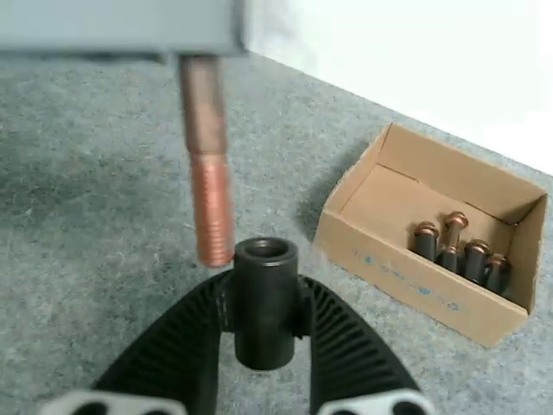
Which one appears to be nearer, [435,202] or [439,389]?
[439,389]

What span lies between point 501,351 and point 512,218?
0.469ft

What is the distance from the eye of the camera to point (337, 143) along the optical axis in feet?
1.45

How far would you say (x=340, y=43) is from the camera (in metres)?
0.49

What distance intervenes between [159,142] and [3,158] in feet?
0.44

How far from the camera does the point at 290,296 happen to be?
0.12 metres

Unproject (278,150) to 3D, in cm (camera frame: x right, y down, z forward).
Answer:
(-0.9, -6.2, 41.6)

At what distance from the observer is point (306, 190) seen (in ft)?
1.24

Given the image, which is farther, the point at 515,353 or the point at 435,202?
the point at 435,202

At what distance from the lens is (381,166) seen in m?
0.42

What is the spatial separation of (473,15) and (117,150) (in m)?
0.39

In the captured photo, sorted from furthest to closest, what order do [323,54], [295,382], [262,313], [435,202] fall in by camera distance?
[323,54] > [435,202] > [295,382] > [262,313]

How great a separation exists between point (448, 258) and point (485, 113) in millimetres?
226

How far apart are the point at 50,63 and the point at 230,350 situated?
0.41 m

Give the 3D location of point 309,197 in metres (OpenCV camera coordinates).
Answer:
(0.022, -0.010, 0.372)

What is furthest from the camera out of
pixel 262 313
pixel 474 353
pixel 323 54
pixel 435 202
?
pixel 323 54

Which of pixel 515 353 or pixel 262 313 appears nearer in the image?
pixel 262 313

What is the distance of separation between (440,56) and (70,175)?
0.41 m

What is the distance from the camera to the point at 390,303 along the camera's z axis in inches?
11.92

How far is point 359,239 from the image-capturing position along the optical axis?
0.945 ft

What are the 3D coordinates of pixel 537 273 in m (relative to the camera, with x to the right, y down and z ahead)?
(0.179, 0.047, 0.280)

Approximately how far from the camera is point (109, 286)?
0.916ft

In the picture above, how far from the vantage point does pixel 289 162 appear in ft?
1.33
